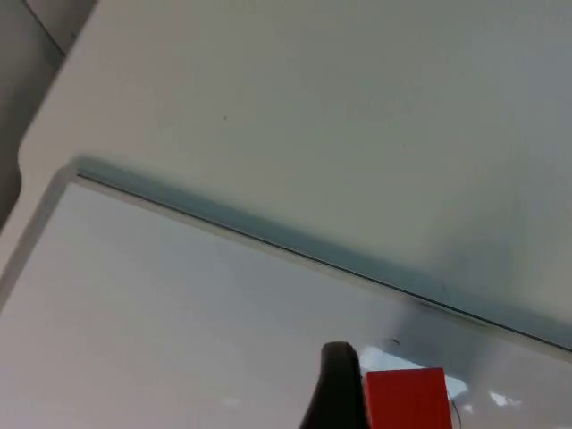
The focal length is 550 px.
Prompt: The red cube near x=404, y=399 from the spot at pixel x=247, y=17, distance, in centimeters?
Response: About 40.8 centimeters.

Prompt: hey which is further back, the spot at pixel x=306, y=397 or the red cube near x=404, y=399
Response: The spot at pixel x=306, y=397.

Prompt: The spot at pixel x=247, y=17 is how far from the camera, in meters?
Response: About 0.567 meters.

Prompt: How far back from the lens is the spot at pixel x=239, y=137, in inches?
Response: About 20.8 inches.

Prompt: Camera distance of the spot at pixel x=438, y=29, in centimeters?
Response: About 54.2 centimeters.

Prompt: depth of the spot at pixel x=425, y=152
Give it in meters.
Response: About 0.506 meters.

